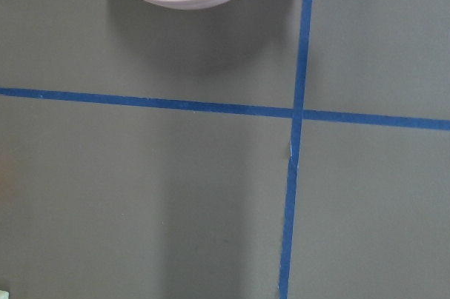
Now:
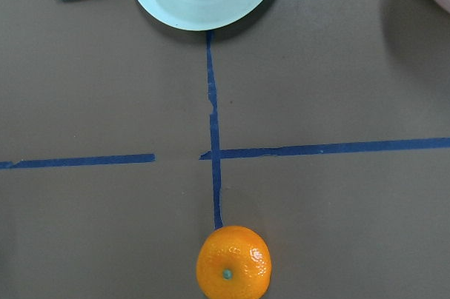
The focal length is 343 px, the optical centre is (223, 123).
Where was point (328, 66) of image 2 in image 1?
[59, 20]
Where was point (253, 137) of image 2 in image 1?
out of view
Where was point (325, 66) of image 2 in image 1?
[56, 19]
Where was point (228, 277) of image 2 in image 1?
out of view
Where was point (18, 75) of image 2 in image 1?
out of view
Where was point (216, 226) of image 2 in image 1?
out of view
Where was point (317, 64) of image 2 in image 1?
[50, 17]
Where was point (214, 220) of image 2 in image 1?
out of view
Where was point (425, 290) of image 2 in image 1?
[101, 225]
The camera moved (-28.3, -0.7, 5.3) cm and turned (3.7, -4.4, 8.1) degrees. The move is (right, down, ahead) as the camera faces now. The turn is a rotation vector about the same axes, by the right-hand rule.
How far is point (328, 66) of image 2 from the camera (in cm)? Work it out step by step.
In image 1: (59, 20)
Lens distortion: small
With the camera's turn undone = (59, 20) rotated by (-3.7, 4.4, -8.1) degrees = (82, 68)
Shift in x = 82 - 328 = -246 px
Pixels from centre = 82 - 223 = -141 px
Depth = (focal length · move right - pixels from centre · move ahead) / shift = (343 · (-28.3) - (-141) · 5.3) / (-246) = (-9706.9 - (-747.3)) / (-246) = -8959.6 / (-246) = 36.4 cm
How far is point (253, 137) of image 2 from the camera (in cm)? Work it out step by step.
In image 1: out of view, so can't triangulate
Estimated depth ≈ 37.6 cm
